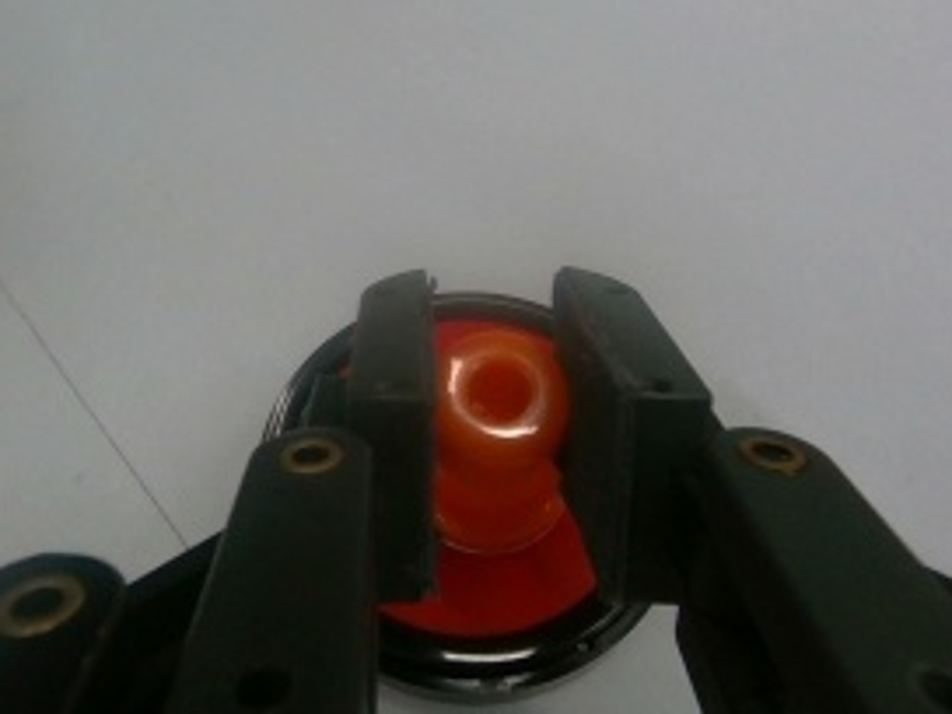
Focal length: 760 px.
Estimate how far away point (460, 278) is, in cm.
16.2
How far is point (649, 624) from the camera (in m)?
0.116
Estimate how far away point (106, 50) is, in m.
0.218
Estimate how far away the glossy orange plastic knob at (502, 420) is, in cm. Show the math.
Real span: about 2.7 cm
Edges: (499, 552), (505, 331)
Span in pixels = sqrt((505 - 499)^2 + (552 - 331)^2) = 221 px
Distance from the camera = focal length * real span / span in pixels = 760 * 2.7 / 221 = 9.3 cm
